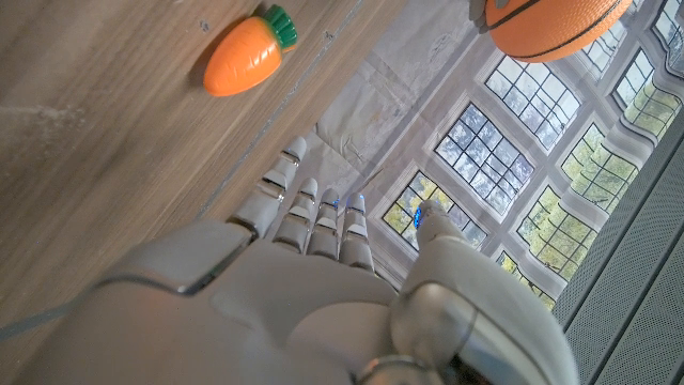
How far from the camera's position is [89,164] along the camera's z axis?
0.161m

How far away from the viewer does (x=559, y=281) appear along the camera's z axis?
0.710m

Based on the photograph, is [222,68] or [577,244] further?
[577,244]

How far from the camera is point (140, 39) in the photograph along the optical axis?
14.1 cm

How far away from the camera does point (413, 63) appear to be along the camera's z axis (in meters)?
0.653

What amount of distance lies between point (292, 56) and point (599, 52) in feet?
3.067

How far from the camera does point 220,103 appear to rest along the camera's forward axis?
9.45 inches

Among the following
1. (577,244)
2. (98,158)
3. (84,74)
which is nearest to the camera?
(84,74)

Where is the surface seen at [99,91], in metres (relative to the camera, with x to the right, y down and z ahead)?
(-0.145, -0.059, 0.140)

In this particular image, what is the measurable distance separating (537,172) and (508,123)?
0.523ft

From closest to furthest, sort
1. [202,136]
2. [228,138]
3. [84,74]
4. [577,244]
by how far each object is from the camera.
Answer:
[84,74] < [202,136] < [228,138] < [577,244]

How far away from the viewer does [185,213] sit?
322mm

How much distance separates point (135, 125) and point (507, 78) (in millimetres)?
828

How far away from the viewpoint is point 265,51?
0.642 ft

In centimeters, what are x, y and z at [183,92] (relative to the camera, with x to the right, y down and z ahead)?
(-13.2, -8.1, 19.2)

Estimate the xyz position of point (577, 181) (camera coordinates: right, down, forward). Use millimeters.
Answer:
(711, -56, 730)

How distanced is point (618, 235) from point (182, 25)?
76.69 inches

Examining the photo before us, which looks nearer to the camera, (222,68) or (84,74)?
(84,74)

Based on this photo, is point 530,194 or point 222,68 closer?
point 222,68

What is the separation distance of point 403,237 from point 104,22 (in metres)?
0.625

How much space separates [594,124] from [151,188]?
1.067 m

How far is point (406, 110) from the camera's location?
0.651m

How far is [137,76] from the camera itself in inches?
6.01
